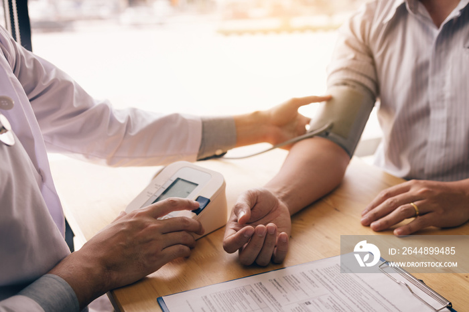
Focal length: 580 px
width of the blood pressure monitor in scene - 12.0 cm
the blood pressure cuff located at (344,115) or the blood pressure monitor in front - the blood pressure monitor
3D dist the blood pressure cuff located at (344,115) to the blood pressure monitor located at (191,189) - 34.7 cm
